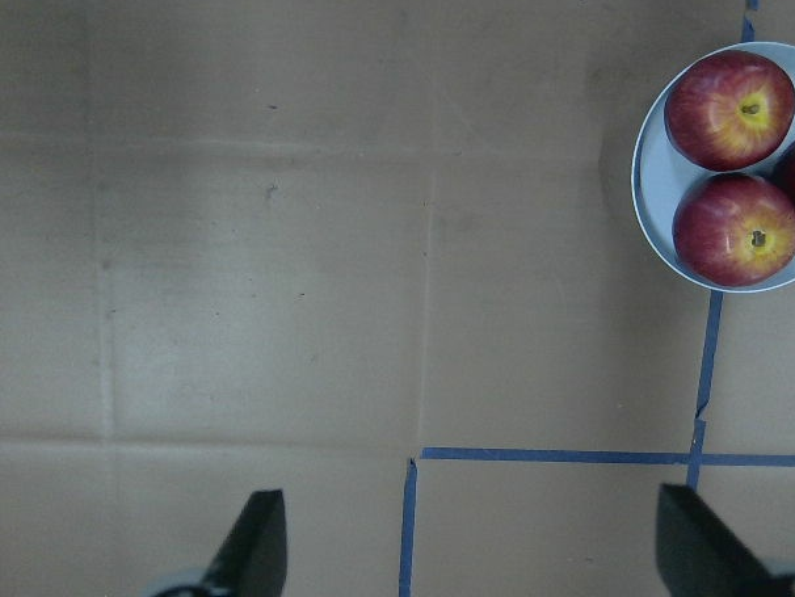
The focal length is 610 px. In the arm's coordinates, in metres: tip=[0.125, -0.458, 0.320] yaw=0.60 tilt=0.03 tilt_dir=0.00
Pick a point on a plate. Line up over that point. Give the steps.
Plate: pixel (663, 173)
Where the gripper would land: (429, 311)
Offset right in the image: about 0.179 m
Offset up in the image: about 0.103 m
Image right, in the arm's axes = (cos(yaw), sin(yaw)) = (cos(0.60), sin(0.60)) = (0.825, 0.565)
Image up, in the arm's axes = (-sin(yaw), cos(yaw)) = (-0.565, 0.825)
Move = offset right * image right + offset up * image up = 0.179 * (0.825, 0.565) + 0.103 * (-0.565, 0.825) = (0.089, 0.186) m
New position = tip + move = (0.125, -0.458) + (0.089, 0.186) = (0.214, -0.272) m
Length of the move = sqrt(0.089^2 + 0.186^2) = 0.206 m
Lined up before the move (within 0.02 m)? 0.206 >= 0.02, so no
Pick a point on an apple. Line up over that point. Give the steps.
Apple: pixel (730, 108)
Where the gripper would land: (429, 311)
Offset right in the image: about 0.194 m
Offset up in the image: about 0.140 m
Image right, in the arm's axes = (cos(yaw), sin(yaw)) = (cos(0.60), sin(0.60)) = (0.825, 0.565)
Image up, in the arm's axes = (-sin(yaw), cos(yaw)) = (-0.565, 0.825)
Move = offset right * image right + offset up * image up = 0.194 * (0.825, 0.565) + 0.140 * (-0.565, 0.825) = (0.081, 0.225) m
New position = tip + move = (0.125, -0.458) + (0.081, 0.225) = (0.206, -0.233) m
Length of the move = sqrt(0.081^2 + 0.225^2) = 0.239 m
Lined up before the move (within 0.02 m)? 0.239 >= 0.02, so no
